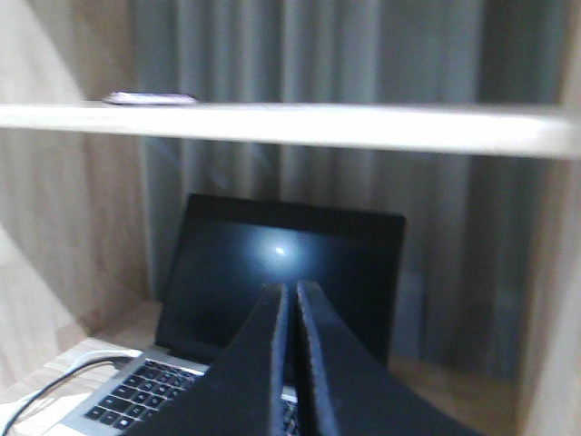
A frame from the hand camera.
What's the depth to point 263,312?
About 97 mm.

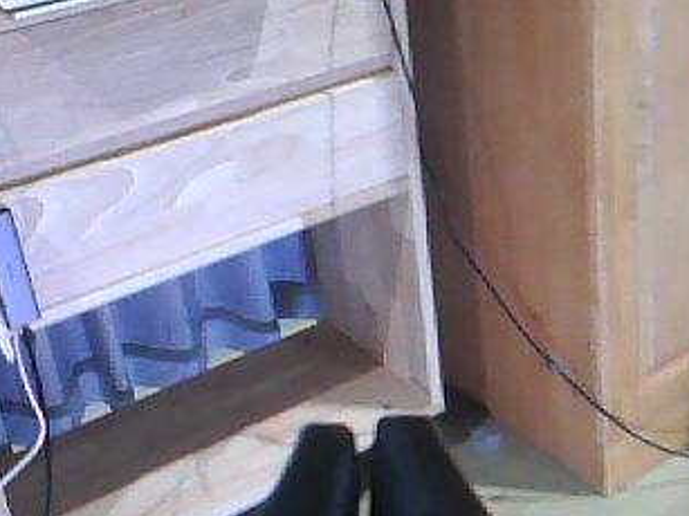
What's the depth to point 607,387?
About 1438 mm.

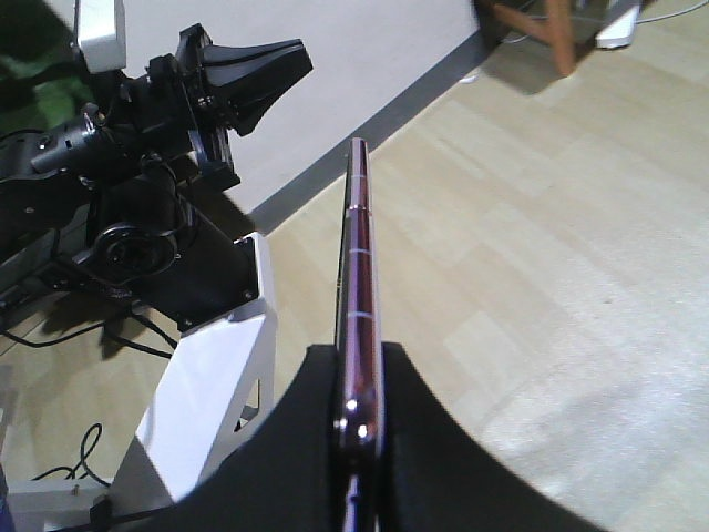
What's the depth to point 632,416?
About 1059 mm.

